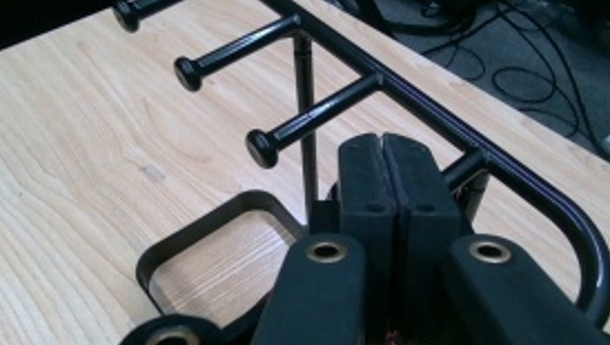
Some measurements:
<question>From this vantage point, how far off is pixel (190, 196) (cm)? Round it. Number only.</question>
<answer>37</answer>
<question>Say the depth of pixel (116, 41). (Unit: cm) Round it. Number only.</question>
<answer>49</answer>
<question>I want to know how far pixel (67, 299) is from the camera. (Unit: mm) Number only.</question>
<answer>317</answer>
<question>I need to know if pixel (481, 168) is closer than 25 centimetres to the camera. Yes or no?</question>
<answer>Yes.</answer>
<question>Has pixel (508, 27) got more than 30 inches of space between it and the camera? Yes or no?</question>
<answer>Yes.</answer>
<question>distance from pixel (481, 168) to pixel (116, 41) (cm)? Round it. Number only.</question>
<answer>45</answer>
